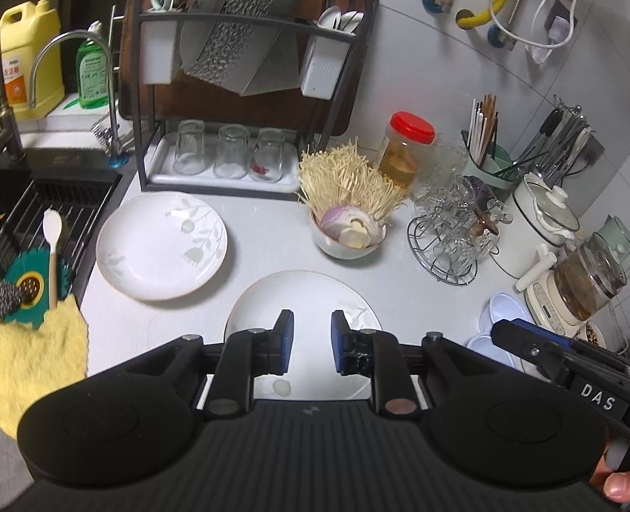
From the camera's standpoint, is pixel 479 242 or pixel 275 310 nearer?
pixel 275 310

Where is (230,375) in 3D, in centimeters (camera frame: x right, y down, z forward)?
(-2.2, 3.2, 7.4)

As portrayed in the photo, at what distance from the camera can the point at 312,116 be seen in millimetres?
474

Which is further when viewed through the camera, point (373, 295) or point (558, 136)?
point (558, 136)

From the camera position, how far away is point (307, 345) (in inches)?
14.27

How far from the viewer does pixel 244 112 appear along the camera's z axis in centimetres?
45.7

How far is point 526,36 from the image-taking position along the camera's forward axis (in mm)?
381

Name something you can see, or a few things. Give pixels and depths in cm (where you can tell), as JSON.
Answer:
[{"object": "sink", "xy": [32, 220]}, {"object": "black dish rack", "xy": [249, 115], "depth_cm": 46.2}, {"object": "yellow cloth", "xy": [32, 357]}]

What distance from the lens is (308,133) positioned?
0.50m

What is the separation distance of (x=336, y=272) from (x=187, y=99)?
0.38 metres

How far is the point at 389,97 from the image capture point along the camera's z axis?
0.53 metres

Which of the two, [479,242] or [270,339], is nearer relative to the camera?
[270,339]

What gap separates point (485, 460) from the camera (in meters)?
0.04

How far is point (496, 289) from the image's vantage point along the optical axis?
545mm

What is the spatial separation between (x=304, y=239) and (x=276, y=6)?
347 mm

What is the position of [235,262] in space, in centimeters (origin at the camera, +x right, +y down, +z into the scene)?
(-11.2, 1.0, 41.6)

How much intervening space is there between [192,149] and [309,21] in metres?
0.30

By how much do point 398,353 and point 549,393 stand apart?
0.160ft
